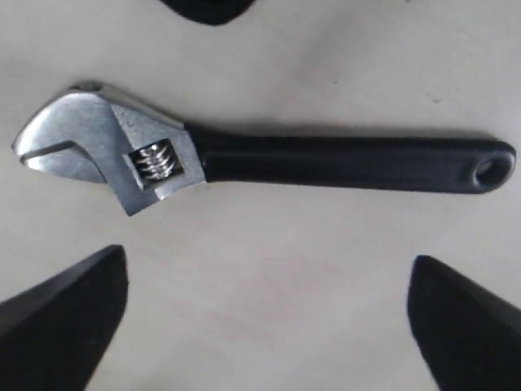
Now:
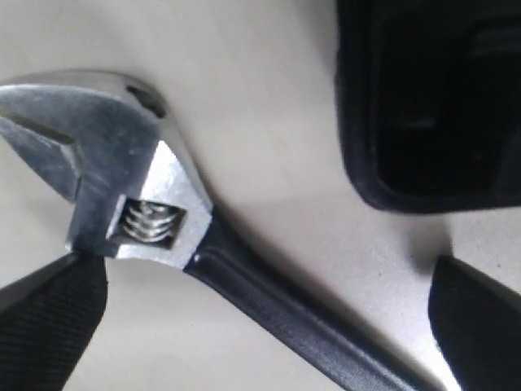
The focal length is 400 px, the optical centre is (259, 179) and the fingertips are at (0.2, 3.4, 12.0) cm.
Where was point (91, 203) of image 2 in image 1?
[114, 174]
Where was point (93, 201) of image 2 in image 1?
[113, 172]
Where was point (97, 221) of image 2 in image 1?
[127, 183]
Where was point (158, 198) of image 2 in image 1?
[145, 141]
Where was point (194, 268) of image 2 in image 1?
[212, 174]
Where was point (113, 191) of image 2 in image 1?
[116, 156]
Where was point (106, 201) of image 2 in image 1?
[119, 166]
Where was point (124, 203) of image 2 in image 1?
[130, 159]
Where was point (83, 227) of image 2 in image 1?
[124, 194]
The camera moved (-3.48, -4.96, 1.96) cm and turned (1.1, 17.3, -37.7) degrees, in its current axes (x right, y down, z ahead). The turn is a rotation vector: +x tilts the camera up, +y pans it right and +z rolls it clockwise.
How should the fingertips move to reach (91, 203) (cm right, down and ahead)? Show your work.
Match in image 1: (114, 174)
Lens distortion: small
Without the rotation = (114, 174) rotated by (-1.1, -17.3, 37.7) degrees = (5, 36)
Disparity in y = 36 − 203 = -167 px
Pixels from centre = 36 − 179 = -143 px
Depth = (focal length × move down − pixels from centre × move ahead) ÷ disparity = (400 × (-4.96) − (-143) × 1.96) ÷ (-167) = (-1984 − (-280.28)) ÷ (-167) = -1703.72 ÷ (-167) = 10.2 cm
Right of the camera = (x − centre x) × depth ÷ focal length = (91 − 259) × 10.2 ÷ 400 = -4.3 cm
Down from the camera = (y − centre y) × depth ÷ focal length = (203 − 179) × 10.2 ÷ 400 = 0.6 cm
Offset = (right, down, depth) − fingertips = (-4.3, 0.6, 10.2) − (0.2, 3.4, 12.0) = (-4.5, -2.8, -1.8) cm
Between the fingers? no
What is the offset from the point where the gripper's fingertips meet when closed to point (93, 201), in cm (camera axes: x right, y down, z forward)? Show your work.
Match in image 1: (113, 172)
Lens distortion: small
Without the rotation = (113, 172) rotated by (-1.1, -17.3, 37.7) degrees = (5, 34)
Disparity in y = 34 − 201 = -167 px
Pixels from centre = 34 − 179 = -145 px
Depth = (focal length × move down − pixels from centre × move ahead) ÷ disparity = (400 × (-4.96) − (-145) × 1.96) ÷ (-167) = (-1984 − (-284.2)) ÷ (-167) = -1699.8 ÷ (-167) = 10.2 cm
Right of the camera = (x − centre x) × depth ÷ focal length = (93 − 259) × 10.2 ÷ 400 = -4.2 cm
Down from the camera = (y − centre y) × depth ÷ focal length = (201 − 179) × 10.2 ÷ 400 = 0.6 cm
Offset = (right, down, depth) − fingertips = (-4.2, 0.6, 10.2) − (0.2, 3.4, 12.0) = (-4.4, -2.8, -1.8) cm
Between the fingers? no
